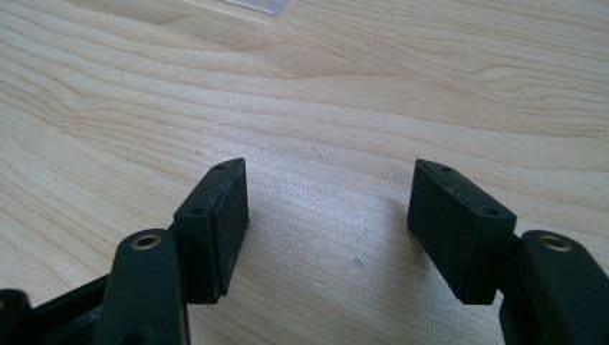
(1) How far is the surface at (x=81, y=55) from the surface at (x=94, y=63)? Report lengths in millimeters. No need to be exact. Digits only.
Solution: 10
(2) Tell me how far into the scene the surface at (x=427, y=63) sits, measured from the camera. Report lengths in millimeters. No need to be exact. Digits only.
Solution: 146
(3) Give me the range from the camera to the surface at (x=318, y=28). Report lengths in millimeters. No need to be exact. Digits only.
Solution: 158
